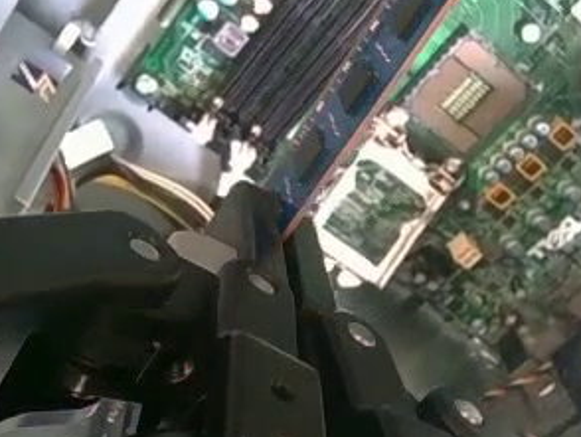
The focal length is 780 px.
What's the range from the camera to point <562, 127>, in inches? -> 13.5 inches
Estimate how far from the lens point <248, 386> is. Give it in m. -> 0.087 metres
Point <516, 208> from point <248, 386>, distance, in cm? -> 30.3 centimetres
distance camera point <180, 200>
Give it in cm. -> 36.0 centimetres
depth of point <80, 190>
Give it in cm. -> 36.5 centimetres
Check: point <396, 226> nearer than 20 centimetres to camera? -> no
